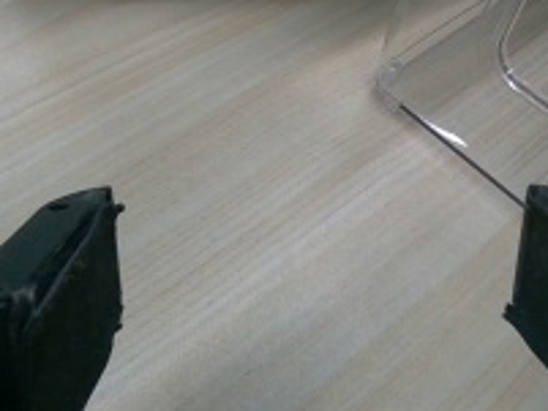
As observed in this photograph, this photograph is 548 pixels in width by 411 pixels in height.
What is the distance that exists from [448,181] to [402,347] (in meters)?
0.053

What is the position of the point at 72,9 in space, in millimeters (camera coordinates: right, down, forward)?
(-69, -67, 200)

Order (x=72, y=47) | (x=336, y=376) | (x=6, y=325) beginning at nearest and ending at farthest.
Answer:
(x=6, y=325) < (x=336, y=376) < (x=72, y=47)

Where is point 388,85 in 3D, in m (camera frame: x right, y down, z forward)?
(0.037, -0.038, 0.188)

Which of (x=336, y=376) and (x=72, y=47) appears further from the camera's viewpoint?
(x=72, y=47)

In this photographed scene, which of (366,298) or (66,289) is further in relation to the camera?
(366,298)

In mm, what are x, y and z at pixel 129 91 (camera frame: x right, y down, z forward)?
(-45, -36, 183)

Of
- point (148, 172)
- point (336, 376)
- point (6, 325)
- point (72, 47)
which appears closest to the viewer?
point (6, 325)

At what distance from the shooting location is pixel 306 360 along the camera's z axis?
142mm

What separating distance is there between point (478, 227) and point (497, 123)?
39mm

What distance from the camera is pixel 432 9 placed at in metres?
0.208

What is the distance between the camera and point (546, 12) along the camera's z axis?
0.698ft

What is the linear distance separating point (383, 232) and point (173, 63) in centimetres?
8.7

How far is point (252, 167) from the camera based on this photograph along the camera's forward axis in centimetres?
17.1

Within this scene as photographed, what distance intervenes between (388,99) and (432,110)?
0.014m

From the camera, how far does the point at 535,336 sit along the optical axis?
89 millimetres

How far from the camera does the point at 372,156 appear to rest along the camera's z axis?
0.175 meters

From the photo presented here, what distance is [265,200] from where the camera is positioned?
165 mm

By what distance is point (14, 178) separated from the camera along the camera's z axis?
0.537ft

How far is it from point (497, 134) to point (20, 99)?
146mm

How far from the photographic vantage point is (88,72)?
0.186 meters

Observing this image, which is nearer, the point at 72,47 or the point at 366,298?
the point at 366,298

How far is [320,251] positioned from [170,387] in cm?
5.1
